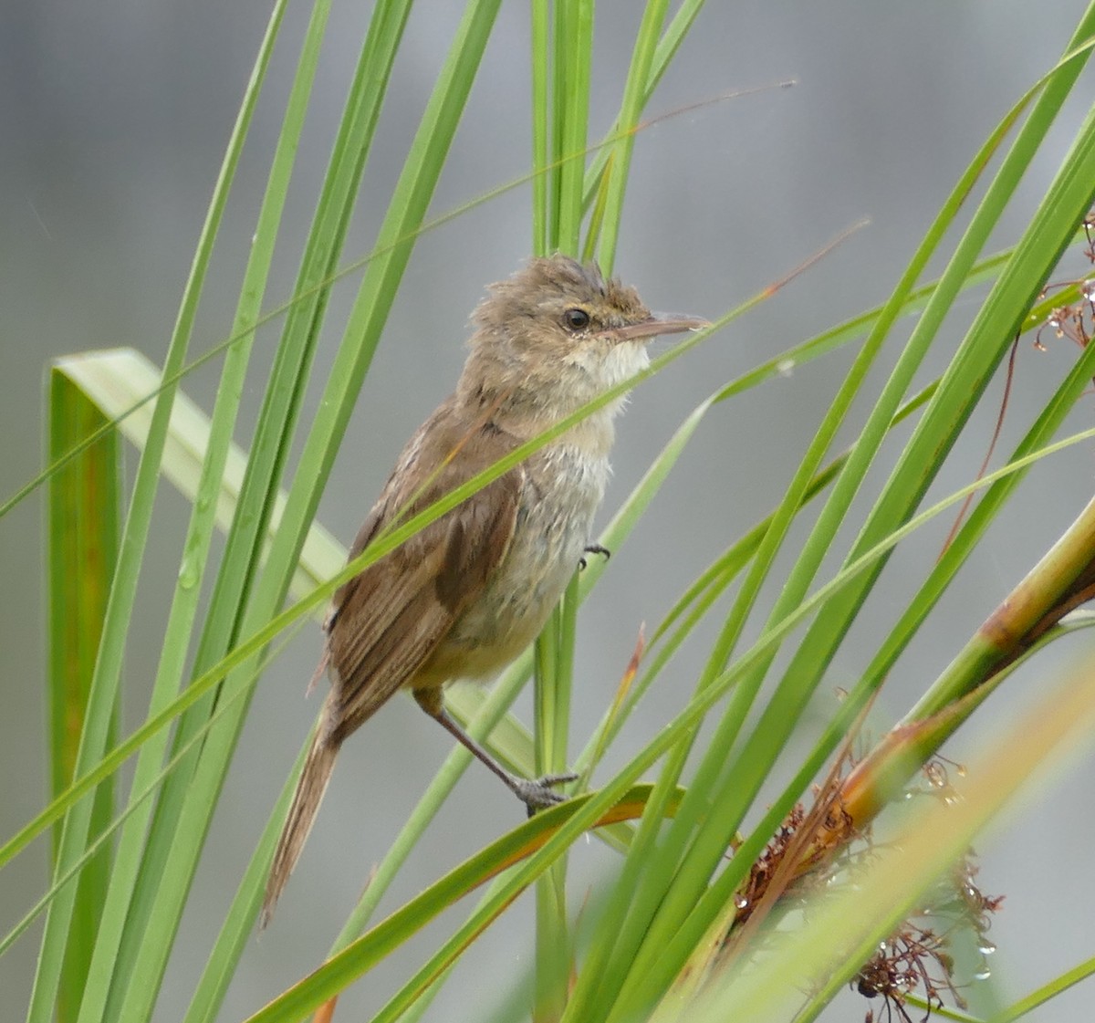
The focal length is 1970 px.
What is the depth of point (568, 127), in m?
0.358
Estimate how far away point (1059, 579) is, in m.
0.286
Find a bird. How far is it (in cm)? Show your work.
Pixel: (486, 534)
Edge pixels: (267, 923), (601, 276)
Apparent size = sqrt((601 - 267)^2 + (923 - 276)^2) = 728 px
Real size ≈ 17.7 cm
Distance = focal length * real size / apparent size = 1970 * 17.7 / 728 = 47.9 cm
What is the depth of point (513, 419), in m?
0.493
